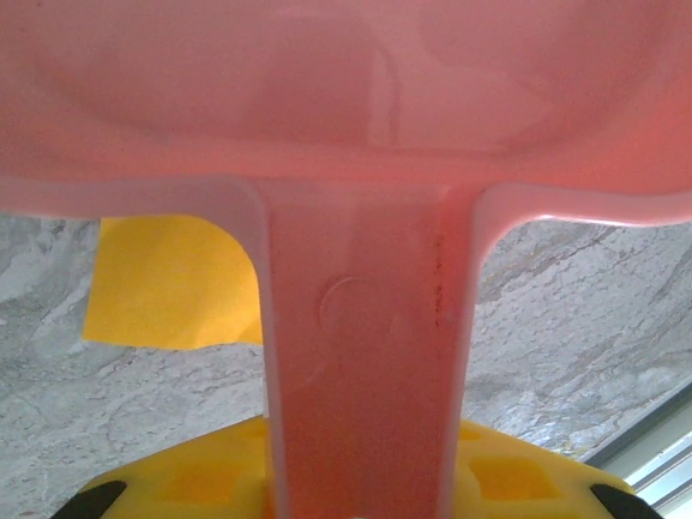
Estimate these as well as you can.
Of the spot at (46, 487) and the spot at (497, 125), the one nearer the lens is the spot at (497, 125).
Looking at the spot at (581, 388) and the spot at (89, 307), what sits nearer the lens is the spot at (89, 307).
Of the spot at (629, 336) and the spot at (524, 16), nearest the camera position is the spot at (524, 16).
distance from the spot at (89, 307) to the spot at (629, 336) is roughly 179 millimetres
The spot at (422, 36) has a depth from the camera of 90 millimetres.
The Euclidean distance from the spot at (46, 487) to the spot at (524, 16) measures 201 millimetres.
